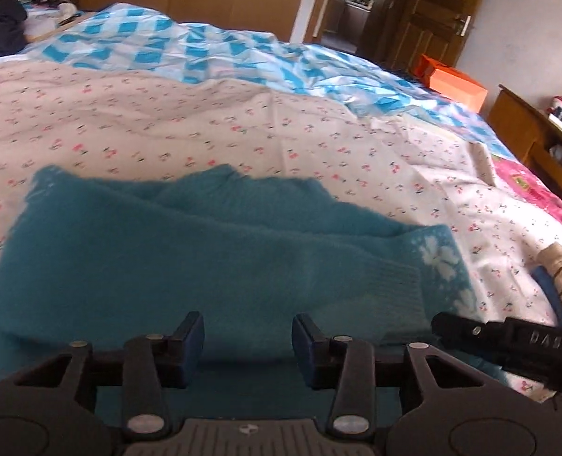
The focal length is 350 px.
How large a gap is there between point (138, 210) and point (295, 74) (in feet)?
2.069

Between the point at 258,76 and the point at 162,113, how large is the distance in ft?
0.838

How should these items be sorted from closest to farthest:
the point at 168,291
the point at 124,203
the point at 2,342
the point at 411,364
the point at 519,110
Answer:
1. the point at 411,364
2. the point at 2,342
3. the point at 168,291
4. the point at 124,203
5. the point at 519,110

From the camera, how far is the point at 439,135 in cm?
68.5

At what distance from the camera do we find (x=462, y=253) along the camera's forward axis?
40.0cm

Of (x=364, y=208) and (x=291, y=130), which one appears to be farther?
(x=291, y=130)

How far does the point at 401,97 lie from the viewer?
789 millimetres

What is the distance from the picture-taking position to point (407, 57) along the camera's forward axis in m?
2.498

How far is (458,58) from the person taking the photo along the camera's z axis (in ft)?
6.796

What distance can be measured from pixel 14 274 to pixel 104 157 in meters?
0.193

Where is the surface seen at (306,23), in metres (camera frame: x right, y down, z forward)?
(0.214, -1.475, 2.207)

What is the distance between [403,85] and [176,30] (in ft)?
2.505

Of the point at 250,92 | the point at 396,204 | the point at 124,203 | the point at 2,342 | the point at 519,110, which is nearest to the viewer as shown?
the point at 2,342

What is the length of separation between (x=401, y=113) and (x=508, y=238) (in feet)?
1.147

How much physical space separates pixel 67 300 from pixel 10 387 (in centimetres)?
14.7

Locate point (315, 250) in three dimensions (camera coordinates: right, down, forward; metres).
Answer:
(0.028, 0.018, 0.280)

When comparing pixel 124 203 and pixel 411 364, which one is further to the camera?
pixel 124 203

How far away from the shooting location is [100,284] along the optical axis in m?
0.200

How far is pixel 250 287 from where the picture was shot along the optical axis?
0.241 m

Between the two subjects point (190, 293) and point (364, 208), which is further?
point (364, 208)

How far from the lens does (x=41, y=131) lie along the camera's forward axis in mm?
327

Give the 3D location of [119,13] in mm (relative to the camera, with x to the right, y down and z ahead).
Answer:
(-481, -673, 847)

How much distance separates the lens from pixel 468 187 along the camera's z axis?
524 millimetres
